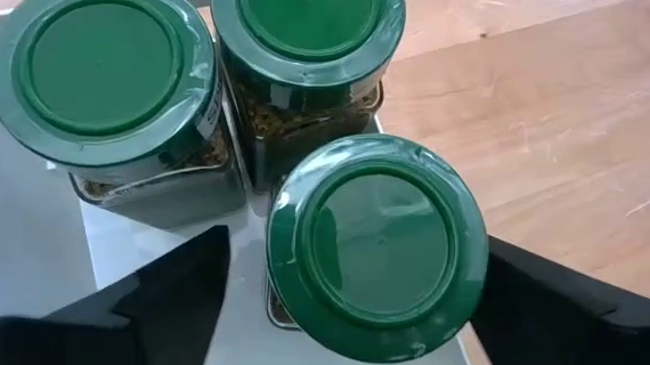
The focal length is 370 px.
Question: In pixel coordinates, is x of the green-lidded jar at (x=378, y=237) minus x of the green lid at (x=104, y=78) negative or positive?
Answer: positive

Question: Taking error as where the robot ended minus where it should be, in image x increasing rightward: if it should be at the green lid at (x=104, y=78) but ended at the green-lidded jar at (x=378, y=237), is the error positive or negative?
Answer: positive

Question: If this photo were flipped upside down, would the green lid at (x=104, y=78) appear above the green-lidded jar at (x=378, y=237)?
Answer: no

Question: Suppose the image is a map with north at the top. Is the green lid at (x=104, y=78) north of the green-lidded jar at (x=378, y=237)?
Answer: yes

